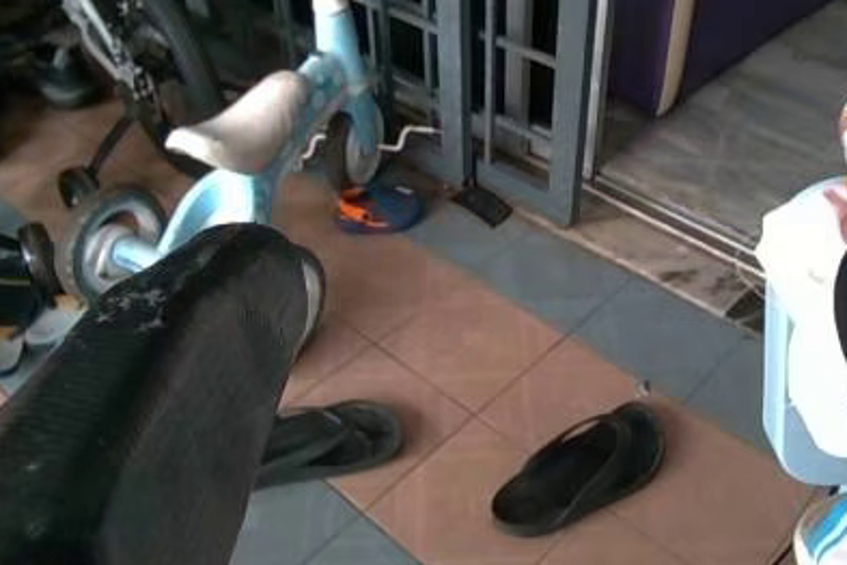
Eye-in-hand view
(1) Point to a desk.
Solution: I can't see the desk here.
